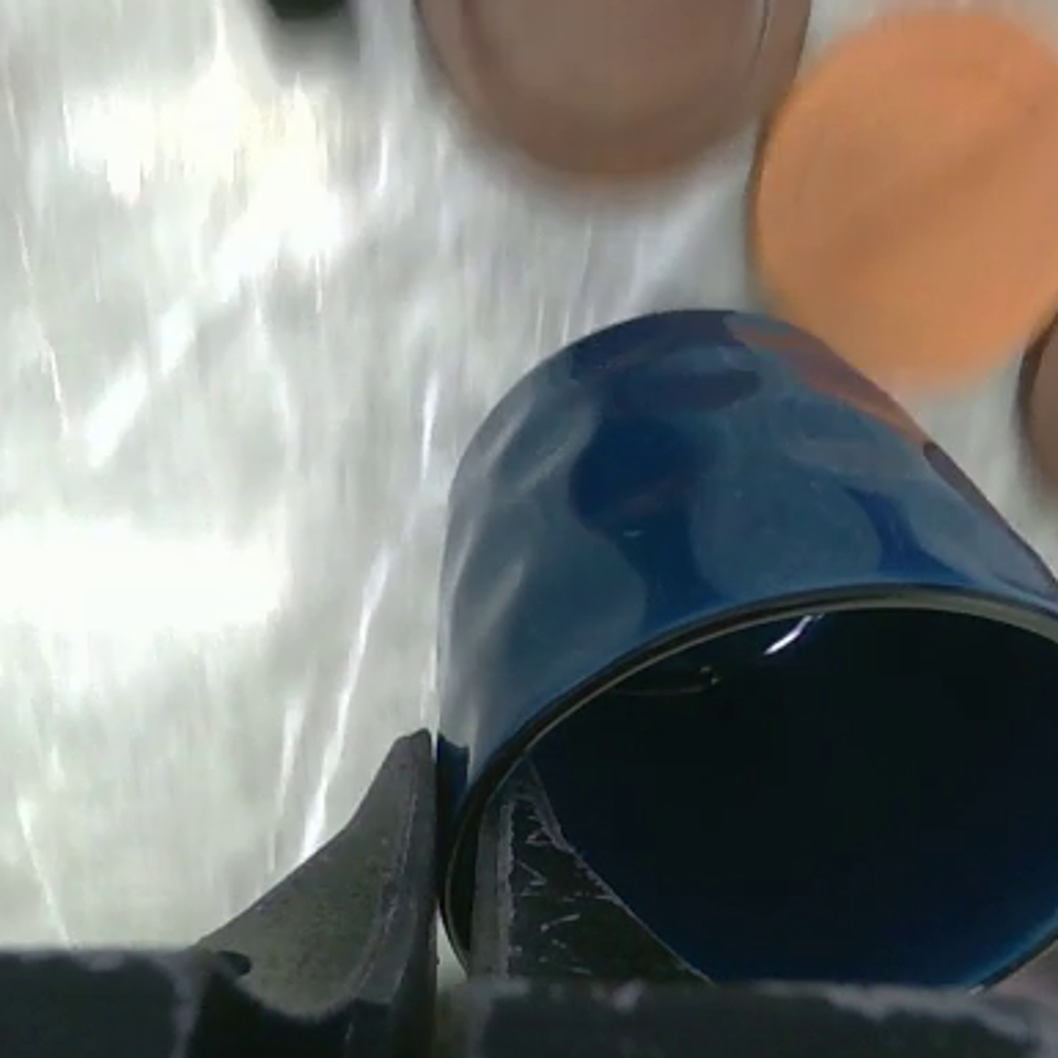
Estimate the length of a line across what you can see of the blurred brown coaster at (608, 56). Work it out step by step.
Actual span: about 8.1 cm
Edge pixels: (441, 78), (792, 78)
Span in the image = 792 - 441 = 351 px
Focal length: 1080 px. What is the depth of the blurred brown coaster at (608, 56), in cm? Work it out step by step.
Distance = focal length * actual span / span in the image = 1080 * 8.1 / 351 = 24.9 cm
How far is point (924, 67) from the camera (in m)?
0.249
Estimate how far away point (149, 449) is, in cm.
27.0
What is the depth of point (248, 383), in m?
0.267
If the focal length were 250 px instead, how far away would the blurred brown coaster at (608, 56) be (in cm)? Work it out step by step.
Distance = focal length * actual span / span in the image = 250 * 8.1 / 351 = 5.8 cm
